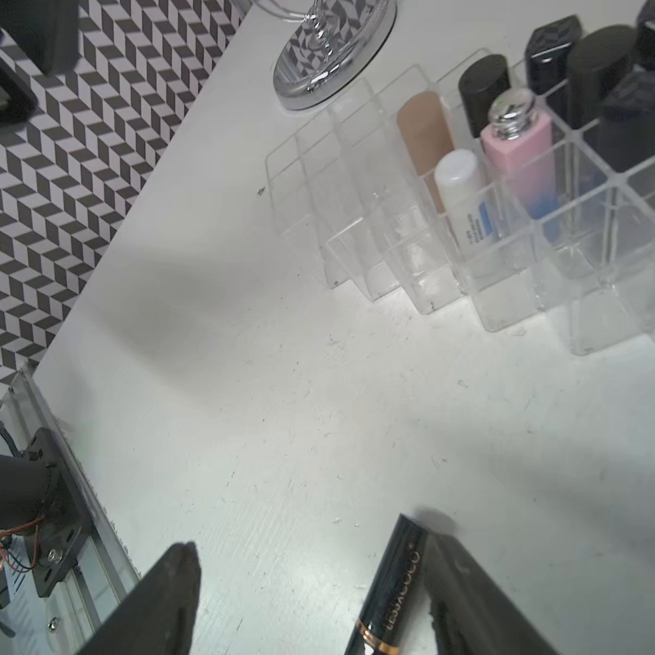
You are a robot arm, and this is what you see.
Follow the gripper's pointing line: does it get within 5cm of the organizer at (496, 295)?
nope
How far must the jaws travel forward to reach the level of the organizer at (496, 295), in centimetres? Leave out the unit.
12
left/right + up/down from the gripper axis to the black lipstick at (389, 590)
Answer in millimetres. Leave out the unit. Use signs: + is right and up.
(38, -74)
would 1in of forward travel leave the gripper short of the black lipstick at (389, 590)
yep
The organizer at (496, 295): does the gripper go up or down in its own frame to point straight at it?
up
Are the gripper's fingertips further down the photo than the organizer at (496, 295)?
yep
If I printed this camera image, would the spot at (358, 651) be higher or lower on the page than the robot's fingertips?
lower
